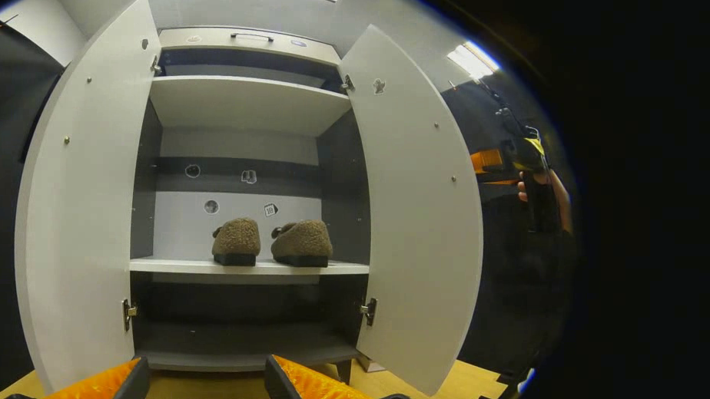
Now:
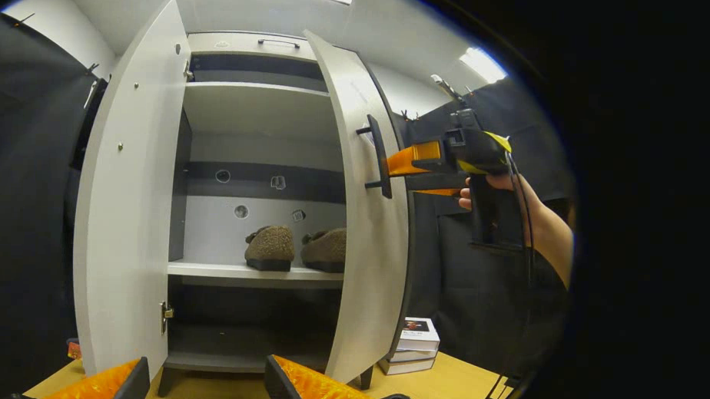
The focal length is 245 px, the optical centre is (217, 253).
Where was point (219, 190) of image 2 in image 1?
[188, 185]
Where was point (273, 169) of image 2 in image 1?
[244, 163]
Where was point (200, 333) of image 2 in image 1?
[170, 331]
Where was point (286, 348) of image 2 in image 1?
[258, 346]
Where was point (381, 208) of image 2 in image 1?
moved
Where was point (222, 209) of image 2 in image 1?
[191, 205]
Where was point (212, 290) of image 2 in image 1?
[182, 287]
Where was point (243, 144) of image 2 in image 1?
[213, 139]
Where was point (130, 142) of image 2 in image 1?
[78, 136]
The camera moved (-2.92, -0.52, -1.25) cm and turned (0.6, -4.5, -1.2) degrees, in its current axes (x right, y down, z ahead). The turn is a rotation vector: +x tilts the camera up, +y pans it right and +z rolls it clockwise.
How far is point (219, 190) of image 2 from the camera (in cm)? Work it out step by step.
Match in image 1: (188, 185)
Lens distortion: too large to triangulate
Depth ≈ 70.2 cm
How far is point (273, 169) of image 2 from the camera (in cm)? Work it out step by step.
Match in image 1: (244, 163)
Lens distortion: too large to triangulate
Depth ≈ 68.3 cm
